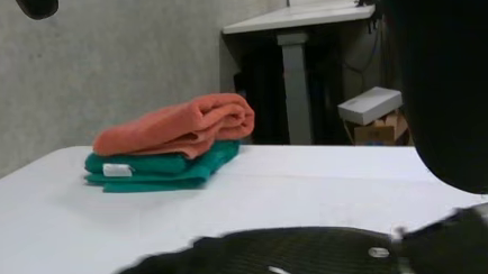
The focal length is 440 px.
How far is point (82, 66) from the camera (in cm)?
105.7
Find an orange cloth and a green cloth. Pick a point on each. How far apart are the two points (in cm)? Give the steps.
Orange cloth: pixel (187, 127), depth: about 62.7 cm
Green cloth: pixel (200, 169), depth: about 64.2 cm
Gap in the image plane: about 6.4 cm
Depth gap = 64.2 - 62.7 = 1.5 cm
Straight-line distance = sqrt(gap in the image plane^2 + depth gap^2) = sqrt(6.4^2 + 1.5^2) = 6.6 cm
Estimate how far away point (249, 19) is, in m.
2.135
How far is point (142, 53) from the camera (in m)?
1.290
